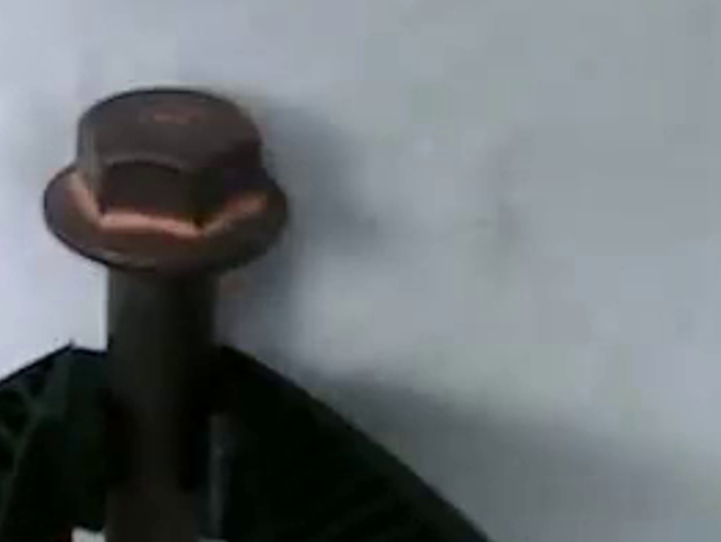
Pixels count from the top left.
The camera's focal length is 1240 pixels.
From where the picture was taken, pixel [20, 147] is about 4.8 in away.
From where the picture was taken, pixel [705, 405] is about 4.9 in away.
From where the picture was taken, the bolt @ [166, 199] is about 4.1 in away.
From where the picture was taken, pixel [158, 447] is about 4.7 in away.
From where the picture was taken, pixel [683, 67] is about 4.4 in away.
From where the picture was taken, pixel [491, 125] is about 4.6 in away.
